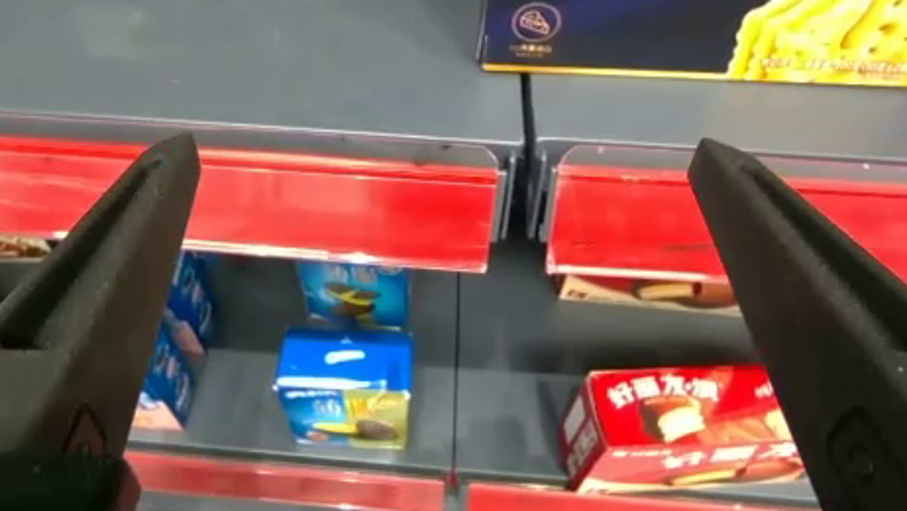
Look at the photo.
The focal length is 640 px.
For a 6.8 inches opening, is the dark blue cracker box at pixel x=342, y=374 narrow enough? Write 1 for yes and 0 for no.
1
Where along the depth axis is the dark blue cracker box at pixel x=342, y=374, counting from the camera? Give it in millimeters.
about 446 millimeters
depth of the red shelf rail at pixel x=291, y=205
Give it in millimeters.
about 225 millimeters
